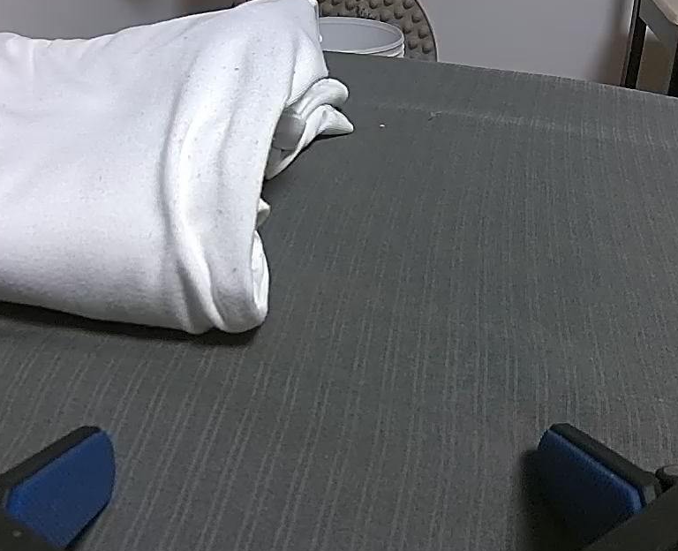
Question: Camera-to-pixel (549, 49) range?
[A] 222.2 cm
[B] 133.6 cm
Answer: B

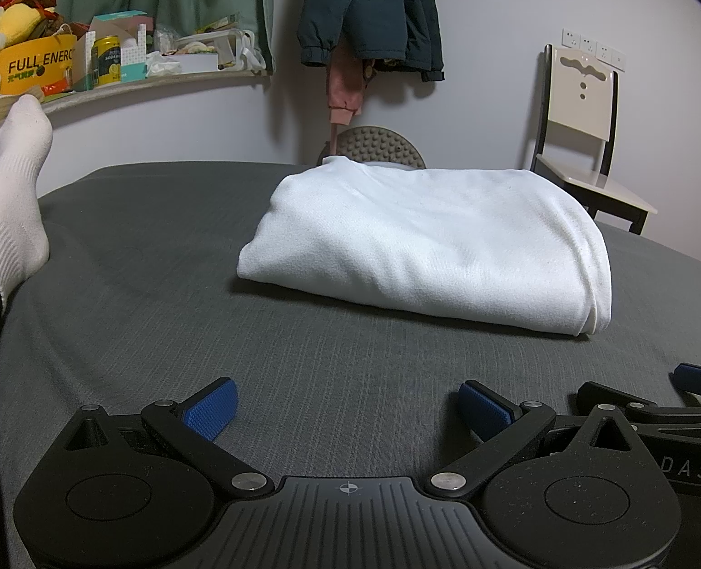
Question: Camera-to-pixel (229, 308) range?
[A] 28.4 cm
[B] 43.0 cm
[C] 18.7 cm
[D] 65.2 cm
Answer: C

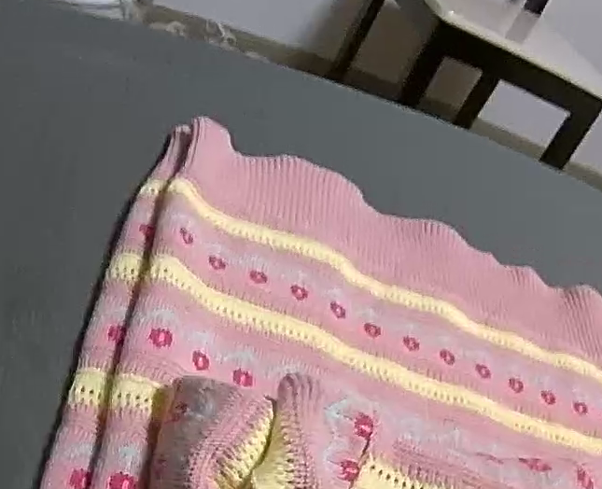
Question: Camera-to-pixel (260, 99) range?
[A] 82.2 cm
[B] 42.8 cm
[C] 22.3 cm
Answer: B

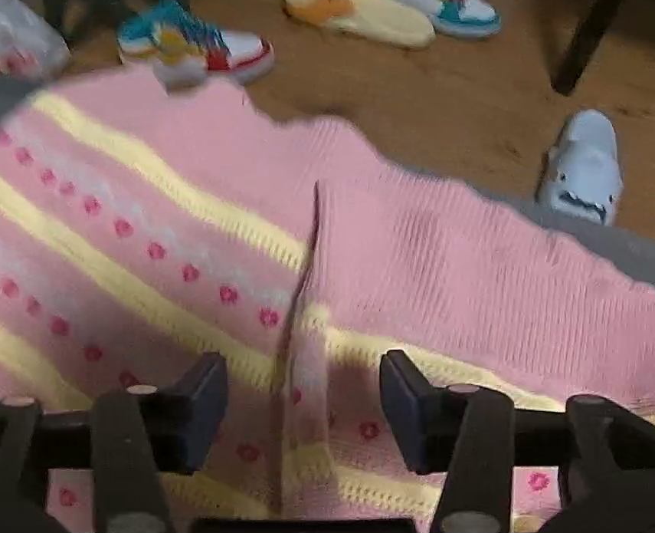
Question: Camera-to-pixel (69, 301) range?
[A] 19.0 cm
[B] 9.8 cm
[C] 36.5 cm
[D] 5.1 cm
Answer: A

